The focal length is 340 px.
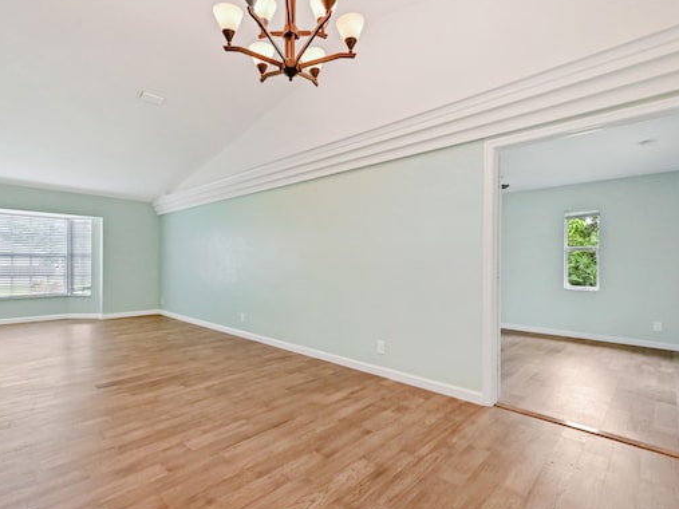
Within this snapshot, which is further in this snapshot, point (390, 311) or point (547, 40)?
point (390, 311)

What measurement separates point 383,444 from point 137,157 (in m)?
5.56

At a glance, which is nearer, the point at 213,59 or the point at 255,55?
the point at 255,55

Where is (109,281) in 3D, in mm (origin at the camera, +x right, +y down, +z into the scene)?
(-4731, 565, 6676)

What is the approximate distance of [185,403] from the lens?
2.77m

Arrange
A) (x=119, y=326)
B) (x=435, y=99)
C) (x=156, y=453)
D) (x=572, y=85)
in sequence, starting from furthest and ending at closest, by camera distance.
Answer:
(x=119, y=326)
(x=435, y=99)
(x=572, y=85)
(x=156, y=453)

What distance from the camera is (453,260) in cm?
318

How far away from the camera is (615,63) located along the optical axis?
2.45m

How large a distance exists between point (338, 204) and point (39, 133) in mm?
4175

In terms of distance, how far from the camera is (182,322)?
255 inches

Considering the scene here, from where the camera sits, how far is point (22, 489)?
1.63m

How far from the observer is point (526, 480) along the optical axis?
1.93m

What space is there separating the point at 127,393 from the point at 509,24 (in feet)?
14.6

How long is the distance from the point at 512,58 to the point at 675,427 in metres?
3.03

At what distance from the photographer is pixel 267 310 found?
4910 millimetres

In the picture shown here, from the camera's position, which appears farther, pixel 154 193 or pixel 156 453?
pixel 154 193

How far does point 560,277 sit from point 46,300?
9.65 meters

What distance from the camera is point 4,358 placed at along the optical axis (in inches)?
151

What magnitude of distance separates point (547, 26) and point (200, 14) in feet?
9.67

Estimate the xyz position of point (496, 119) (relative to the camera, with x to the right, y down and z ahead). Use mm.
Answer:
(1273, -1102, 2946)

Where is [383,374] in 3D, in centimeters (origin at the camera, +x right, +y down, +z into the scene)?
(44, 125, 356)

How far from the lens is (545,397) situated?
10.5ft

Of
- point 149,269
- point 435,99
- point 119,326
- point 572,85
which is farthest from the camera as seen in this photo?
point 149,269
